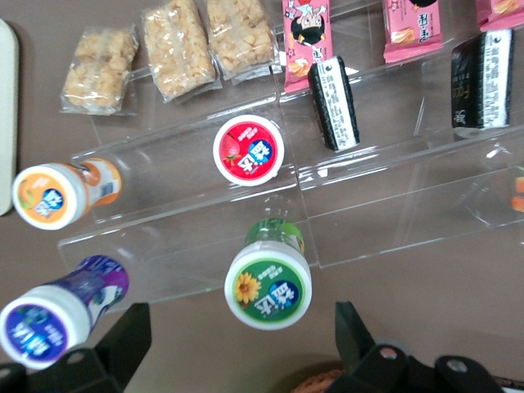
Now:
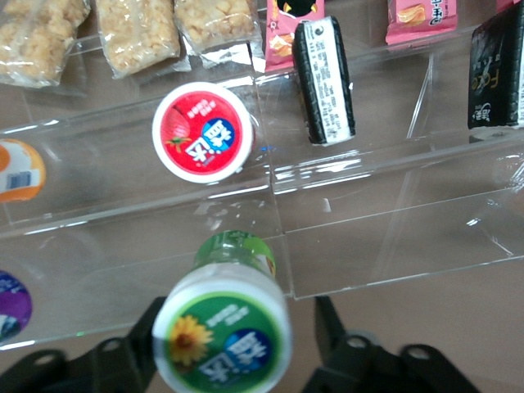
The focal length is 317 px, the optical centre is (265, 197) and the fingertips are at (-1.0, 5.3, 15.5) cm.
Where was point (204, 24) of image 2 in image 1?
[235, 56]
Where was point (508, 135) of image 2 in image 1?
[480, 134]
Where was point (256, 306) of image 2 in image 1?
[287, 266]
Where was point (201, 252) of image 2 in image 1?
[250, 234]
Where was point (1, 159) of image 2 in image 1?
[95, 175]
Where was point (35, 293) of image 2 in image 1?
[130, 271]
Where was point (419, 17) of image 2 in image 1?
[410, 38]
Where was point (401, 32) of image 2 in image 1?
[396, 49]
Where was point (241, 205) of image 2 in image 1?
[276, 199]
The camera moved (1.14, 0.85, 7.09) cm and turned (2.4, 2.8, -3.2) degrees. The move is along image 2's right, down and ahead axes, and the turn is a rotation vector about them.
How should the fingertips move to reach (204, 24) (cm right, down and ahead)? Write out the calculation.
Same point in image 1: (235, 56)
Lens distortion: small
With the camera's turn undone = (235, 56) rotated by (-2.4, -2.8, 3.2) degrees = (227, 69)
Disparity in y = 69 - 24 = 45 px
Pixels from centre = 69 - 197 = -128 px
Depth = (focal length * move down - pixels from centre * move ahead) / disparity = (317 * 0.85 - (-128) * 7.09) / 45 = (269.45 - (-907.52)) / 45 = 1176.97 / 45 = 26.2 cm
Right of the camera = (x - centre x) * depth / focal length = (204 - 265) * 26.2 / 317 = -5.0 cm
Down from the camera = (y - centre y) * depth / focal length = (24 - 197) * 26.2 / 317 = -14.3 cm
Offset = (right, down, depth) - fingertips = (-5.0, -14.3, 26.2) - (-1.0, 5.3, 15.5) = (-4.0, -19.6, 10.7) cm
If I closed now, would that point be between the fingertips? no
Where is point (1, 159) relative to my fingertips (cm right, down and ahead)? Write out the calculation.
Same point in image 1: (95, 175)
Lens distortion: small
With the camera's turn undone = (95, 175) rotated by (-2.4, -2.8, 3.2) degrees = (76, 178)
Disparity in x = 76 - 1 = 75 px
Pixels from centre = 76 - 265 = -189 px
Depth = (focal length * move right - pixels from centre * move ahead) / disparity = (317 * 1.14 - (-189) * 7.09) / 75 = (361.38 - (-1340.01)) / 75 = 1701.39 / 75 = 22.7 cm
Right of the camera ≈ -19.2 cm
Down from the camera ≈ -2.7 cm
Offset = (right, down, depth) - fingertips = (-19.2, -2.7, 22.7) - (-1.0, 5.3, 15.5) = (-18.2, -8.0, 7.2) cm
If I closed now, would that point be between the fingertips? no
